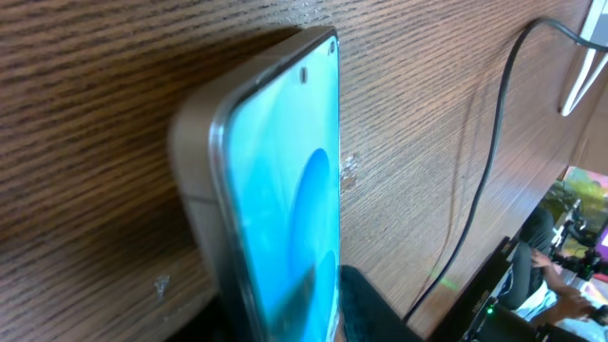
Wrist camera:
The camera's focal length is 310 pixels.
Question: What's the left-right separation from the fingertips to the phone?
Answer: left: 0.007 m

